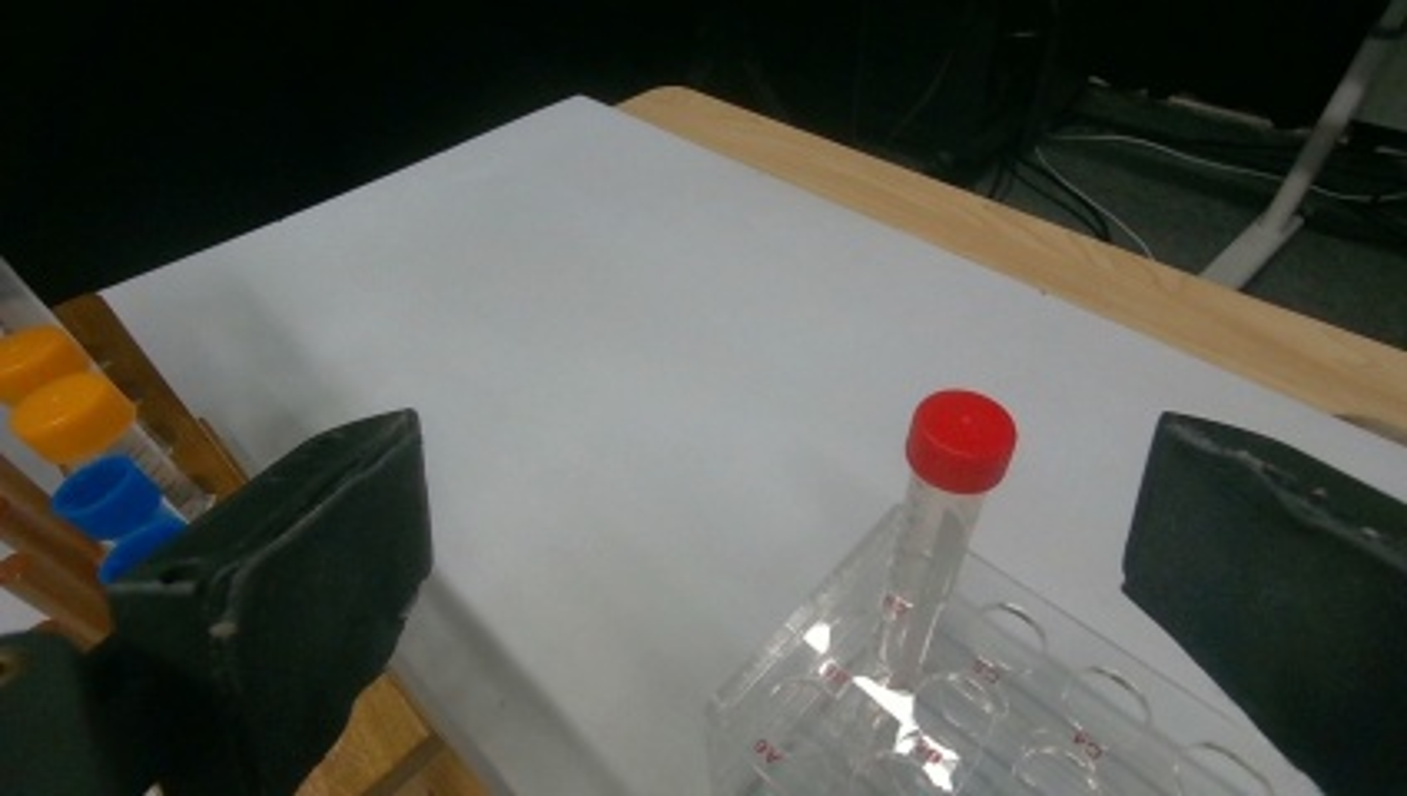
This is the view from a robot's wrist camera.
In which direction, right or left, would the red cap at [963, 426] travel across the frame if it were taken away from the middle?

right

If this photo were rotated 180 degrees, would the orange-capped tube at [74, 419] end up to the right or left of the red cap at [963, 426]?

right

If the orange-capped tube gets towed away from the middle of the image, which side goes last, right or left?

right

